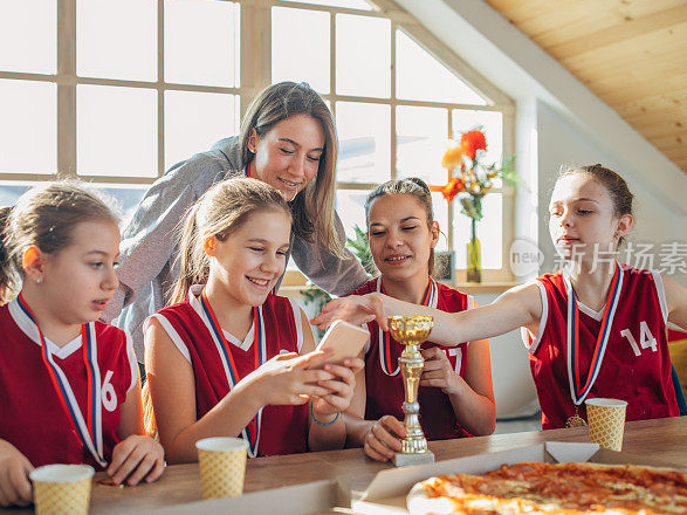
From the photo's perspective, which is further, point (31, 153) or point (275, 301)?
point (31, 153)

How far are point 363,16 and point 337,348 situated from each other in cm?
368

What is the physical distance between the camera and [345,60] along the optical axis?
4.55 meters

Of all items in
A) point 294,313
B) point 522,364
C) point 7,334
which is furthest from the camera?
point 522,364

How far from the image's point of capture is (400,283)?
2.11 metres

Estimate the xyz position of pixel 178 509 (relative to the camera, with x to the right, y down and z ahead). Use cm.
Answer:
(-23, 36, 103)

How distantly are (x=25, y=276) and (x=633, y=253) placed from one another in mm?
4297

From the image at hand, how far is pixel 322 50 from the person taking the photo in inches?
177

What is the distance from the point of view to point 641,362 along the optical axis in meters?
2.02

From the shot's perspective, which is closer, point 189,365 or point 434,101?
point 189,365

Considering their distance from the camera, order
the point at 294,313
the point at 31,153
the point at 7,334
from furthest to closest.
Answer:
1. the point at 31,153
2. the point at 294,313
3. the point at 7,334

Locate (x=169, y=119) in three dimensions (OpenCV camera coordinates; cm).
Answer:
(-98, -77, 409)

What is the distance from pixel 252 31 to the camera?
13.9 feet

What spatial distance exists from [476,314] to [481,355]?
0.13 m

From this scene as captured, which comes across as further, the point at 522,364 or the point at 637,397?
the point at 522,364

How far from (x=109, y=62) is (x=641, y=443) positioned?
3327mm

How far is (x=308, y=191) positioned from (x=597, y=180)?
83 cm

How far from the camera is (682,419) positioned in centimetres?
190

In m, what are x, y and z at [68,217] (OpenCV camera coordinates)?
(-0.56, -0.08, 1.47)

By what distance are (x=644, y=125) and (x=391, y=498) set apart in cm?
410

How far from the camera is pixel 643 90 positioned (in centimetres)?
442

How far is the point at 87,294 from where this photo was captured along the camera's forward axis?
1.43 metres

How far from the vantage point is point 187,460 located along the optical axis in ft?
4.91
